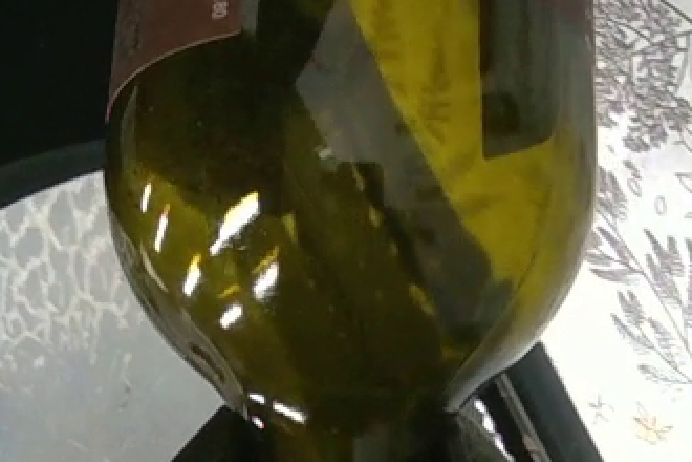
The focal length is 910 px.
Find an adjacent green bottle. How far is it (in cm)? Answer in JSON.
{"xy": [351, 158], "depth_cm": 11.1}
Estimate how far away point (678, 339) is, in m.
0.281
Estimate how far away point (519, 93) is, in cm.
11.6
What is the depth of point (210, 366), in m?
0.125
